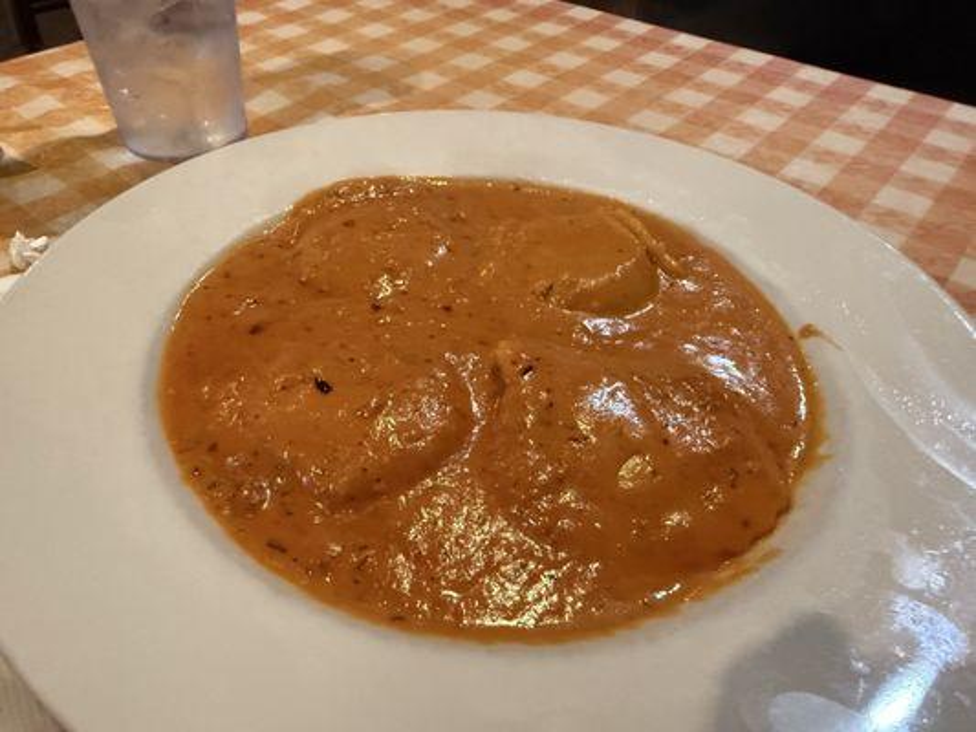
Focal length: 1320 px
Question: The ravioli in sauce near (484, 409), length end to end?
Answer: About 18.5 cm, I think.

